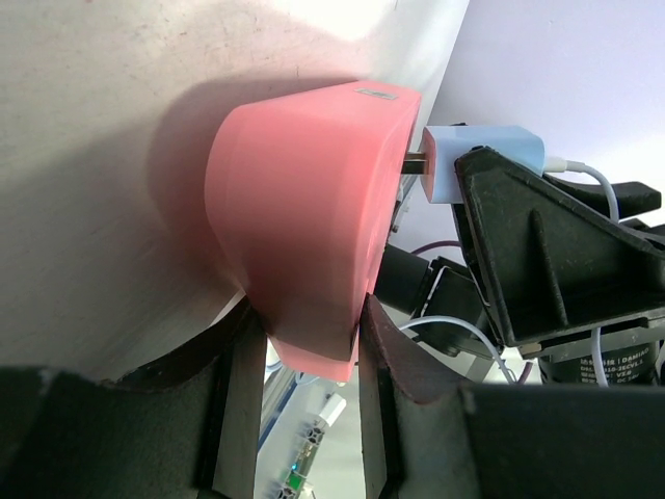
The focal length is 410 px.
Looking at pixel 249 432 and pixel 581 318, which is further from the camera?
pixel 581 318

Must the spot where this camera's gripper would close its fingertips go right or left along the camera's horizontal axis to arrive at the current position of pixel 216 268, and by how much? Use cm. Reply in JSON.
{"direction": "left", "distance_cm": 3.1}

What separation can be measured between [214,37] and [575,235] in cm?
14.4

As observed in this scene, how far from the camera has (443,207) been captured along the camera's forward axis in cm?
70.0

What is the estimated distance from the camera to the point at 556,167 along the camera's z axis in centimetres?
18.4

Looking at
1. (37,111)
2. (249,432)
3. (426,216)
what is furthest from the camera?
(426,216)

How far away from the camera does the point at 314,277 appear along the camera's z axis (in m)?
0.090

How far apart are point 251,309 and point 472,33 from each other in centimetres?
55.5

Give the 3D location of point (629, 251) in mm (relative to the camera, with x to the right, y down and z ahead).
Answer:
(116, 0, 157)

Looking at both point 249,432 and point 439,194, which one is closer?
point 249,432

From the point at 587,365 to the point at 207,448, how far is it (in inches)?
7.44

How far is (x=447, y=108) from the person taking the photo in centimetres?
60.2

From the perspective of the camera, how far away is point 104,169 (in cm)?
7.3

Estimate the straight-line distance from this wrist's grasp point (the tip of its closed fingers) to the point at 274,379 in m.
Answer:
0.149

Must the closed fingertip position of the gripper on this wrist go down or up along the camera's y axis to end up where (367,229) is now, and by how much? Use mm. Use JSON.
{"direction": "up", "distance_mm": 22}

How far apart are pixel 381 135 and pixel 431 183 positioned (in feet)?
0.331

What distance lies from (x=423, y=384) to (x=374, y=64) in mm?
179

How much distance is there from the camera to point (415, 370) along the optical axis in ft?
0.258

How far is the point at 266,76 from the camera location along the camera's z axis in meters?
0.113

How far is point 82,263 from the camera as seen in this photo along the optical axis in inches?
3.04

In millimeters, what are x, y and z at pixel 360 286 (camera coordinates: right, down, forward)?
(7, 8, 99)

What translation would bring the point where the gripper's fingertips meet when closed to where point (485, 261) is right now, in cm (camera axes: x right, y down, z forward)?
(6.8, -1.4, 1.3)

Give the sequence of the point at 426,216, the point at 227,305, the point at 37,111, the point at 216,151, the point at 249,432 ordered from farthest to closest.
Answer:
the point at 426,216 > the point at 227,305 > the point at 249,432 > the point at 216,151 > the point at 37,111

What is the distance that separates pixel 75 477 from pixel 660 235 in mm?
240

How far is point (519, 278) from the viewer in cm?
16.5

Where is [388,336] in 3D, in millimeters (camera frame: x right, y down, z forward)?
(14, 21, 100)

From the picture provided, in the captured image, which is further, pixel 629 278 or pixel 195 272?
pixel 629 278
